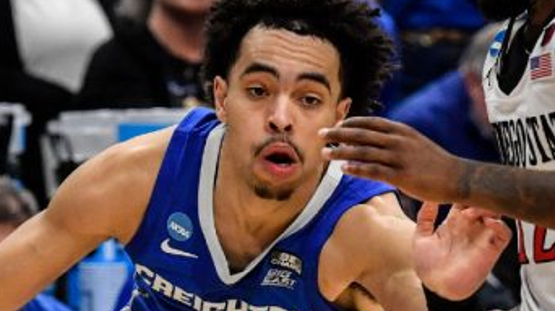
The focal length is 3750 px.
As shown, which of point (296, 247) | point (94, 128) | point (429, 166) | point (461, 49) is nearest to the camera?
point (429, 166)

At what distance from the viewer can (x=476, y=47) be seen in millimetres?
14264

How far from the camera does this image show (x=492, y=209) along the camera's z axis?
22.7 ft

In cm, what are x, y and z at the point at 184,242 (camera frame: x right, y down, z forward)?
(-22, 21, 898)

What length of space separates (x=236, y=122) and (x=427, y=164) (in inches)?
81.4

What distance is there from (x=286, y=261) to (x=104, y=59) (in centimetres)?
576

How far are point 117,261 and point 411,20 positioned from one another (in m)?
3.71

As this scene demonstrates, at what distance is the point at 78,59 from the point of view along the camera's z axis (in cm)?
1558

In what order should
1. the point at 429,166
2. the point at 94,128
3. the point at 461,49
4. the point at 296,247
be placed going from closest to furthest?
the point at 429,166
the point at 296,247
the point at 94,128
the point at 461,49

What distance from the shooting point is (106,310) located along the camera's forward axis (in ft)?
44.5

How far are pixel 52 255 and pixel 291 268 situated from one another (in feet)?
1.90

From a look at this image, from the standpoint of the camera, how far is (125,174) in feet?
29.8

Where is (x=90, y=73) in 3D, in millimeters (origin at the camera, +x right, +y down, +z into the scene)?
(-727, -318, 14541)

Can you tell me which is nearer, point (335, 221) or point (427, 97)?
point (335, 221)

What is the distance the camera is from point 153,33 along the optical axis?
1472 centimetres

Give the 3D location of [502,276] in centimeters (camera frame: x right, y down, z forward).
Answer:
(79, 43, 1323)

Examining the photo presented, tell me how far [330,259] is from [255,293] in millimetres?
213

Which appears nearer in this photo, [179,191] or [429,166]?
[429,166]

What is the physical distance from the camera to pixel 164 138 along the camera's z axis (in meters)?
9.25

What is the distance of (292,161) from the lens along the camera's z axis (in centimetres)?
871

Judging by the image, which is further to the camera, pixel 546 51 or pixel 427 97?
pixel 427 97

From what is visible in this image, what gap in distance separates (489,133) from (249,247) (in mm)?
5289

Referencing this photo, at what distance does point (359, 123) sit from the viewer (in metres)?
6.97
